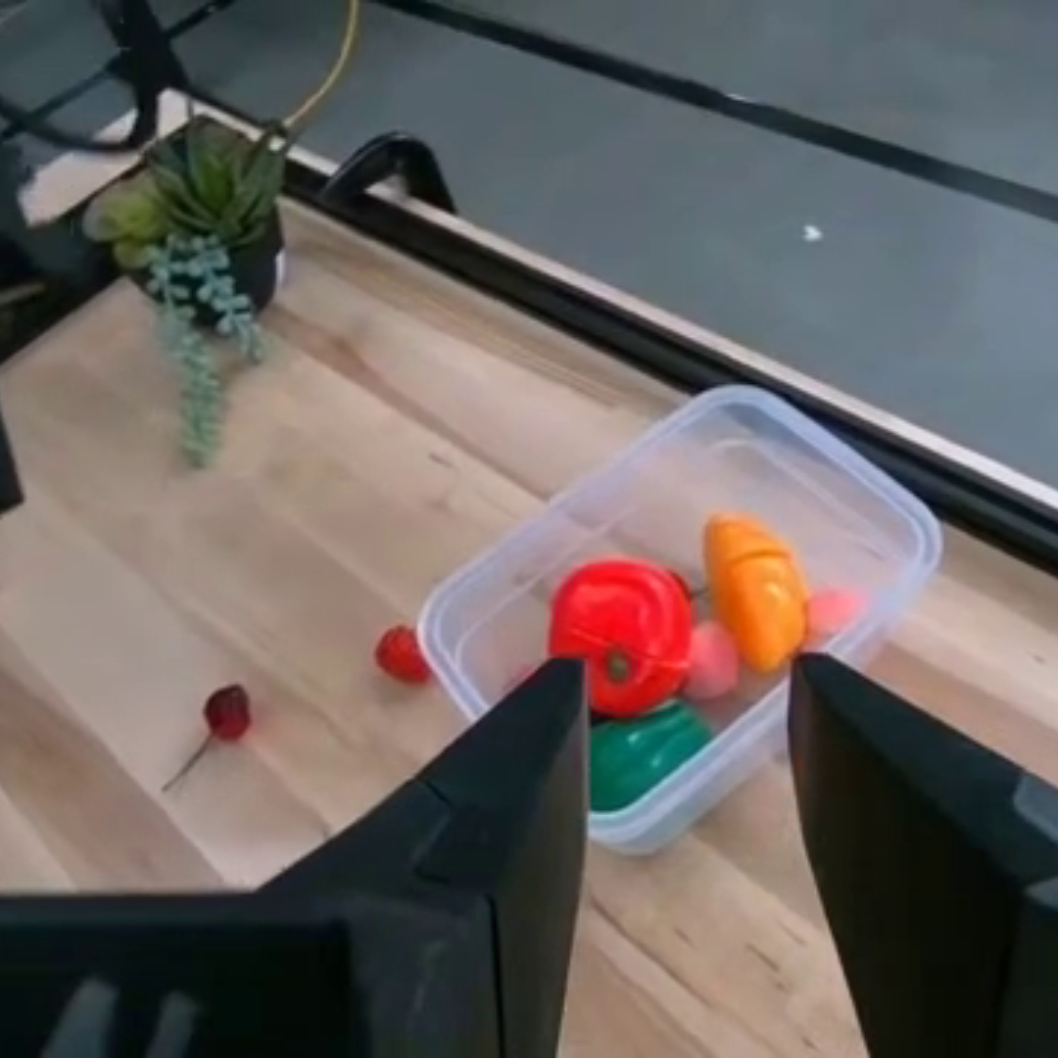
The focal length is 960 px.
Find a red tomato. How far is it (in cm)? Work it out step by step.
Pixel: (621, 603)
Endpoints: (610, 715), (629, 564)
Apparent span = sqrt((629 - 610)^2 + (715 - 564)^2) = 152 px
Actual span ≈ 5.8 cm
Distance from the camera = focal length * actual span / apparent span = 960 * 5.8 / 152 = 36.6 cm
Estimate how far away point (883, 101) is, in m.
2.232
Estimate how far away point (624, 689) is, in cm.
35.4
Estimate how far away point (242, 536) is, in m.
0.507
